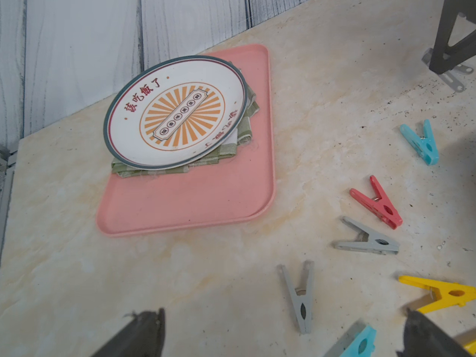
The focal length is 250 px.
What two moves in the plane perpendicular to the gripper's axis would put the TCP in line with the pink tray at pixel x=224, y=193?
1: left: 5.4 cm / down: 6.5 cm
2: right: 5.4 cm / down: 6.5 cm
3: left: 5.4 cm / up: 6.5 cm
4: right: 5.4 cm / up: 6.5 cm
1
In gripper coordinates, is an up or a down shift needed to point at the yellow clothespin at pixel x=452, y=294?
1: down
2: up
1
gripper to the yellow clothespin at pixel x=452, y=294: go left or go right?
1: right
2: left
1
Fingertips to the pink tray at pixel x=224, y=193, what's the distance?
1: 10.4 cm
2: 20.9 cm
2
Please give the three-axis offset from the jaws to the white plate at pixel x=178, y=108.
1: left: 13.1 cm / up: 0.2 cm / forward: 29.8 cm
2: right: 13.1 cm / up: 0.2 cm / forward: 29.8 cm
1
